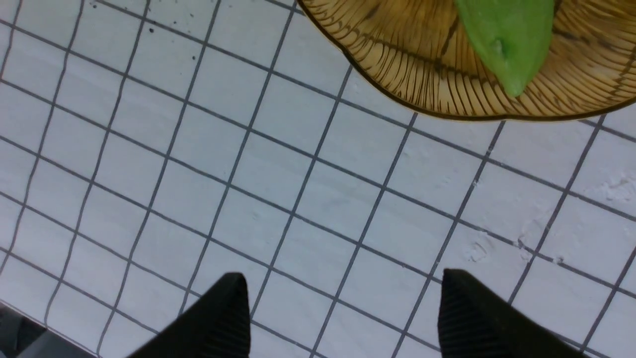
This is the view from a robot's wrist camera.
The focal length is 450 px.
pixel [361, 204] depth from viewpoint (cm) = 29
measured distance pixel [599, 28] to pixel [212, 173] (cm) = 25
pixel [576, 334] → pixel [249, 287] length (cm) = 21
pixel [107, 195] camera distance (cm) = 33
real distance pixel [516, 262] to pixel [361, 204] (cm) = 10
